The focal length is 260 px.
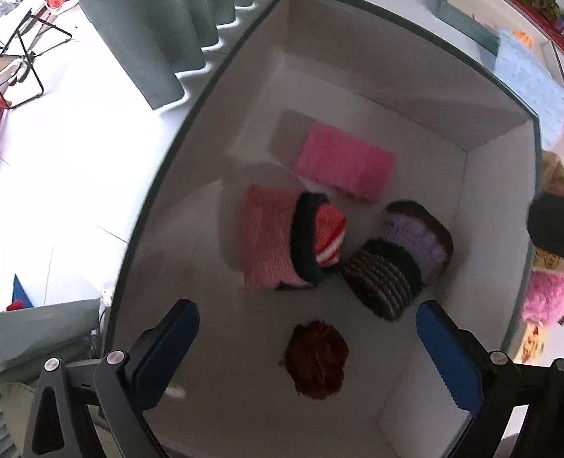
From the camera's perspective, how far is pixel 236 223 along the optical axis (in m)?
0.199

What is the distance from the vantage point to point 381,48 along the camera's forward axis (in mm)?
142

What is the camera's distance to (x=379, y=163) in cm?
19.0

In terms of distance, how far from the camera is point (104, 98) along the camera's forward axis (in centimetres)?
80.4

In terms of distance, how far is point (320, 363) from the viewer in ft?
0.529

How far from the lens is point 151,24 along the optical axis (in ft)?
1.609

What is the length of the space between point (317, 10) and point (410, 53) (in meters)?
0.069

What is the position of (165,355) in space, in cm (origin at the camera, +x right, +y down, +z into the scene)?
(-4.3, 4.5, 8.1)

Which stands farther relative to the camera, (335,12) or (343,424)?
(343,424)

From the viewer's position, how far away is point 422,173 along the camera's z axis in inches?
8.24

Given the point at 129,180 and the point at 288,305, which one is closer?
the point at 288,305

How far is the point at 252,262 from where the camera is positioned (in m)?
0.180

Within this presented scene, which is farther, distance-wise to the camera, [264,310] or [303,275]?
[264,310]

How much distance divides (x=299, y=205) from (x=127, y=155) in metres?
0.862

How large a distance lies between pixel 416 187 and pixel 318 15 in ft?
0.535

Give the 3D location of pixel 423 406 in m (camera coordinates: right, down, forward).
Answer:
(0.105, 0.138, 0.146)

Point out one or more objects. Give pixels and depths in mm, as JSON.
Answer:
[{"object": "brown striped knit", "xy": [384, 282], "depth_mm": 156}, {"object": "dark red pom-pom", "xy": [317, 359], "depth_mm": 162}, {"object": "black cuff", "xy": [304, 239], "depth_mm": 162}, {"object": "purple knit", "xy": [418, 239], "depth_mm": 160}]

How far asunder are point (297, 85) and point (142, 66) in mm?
610
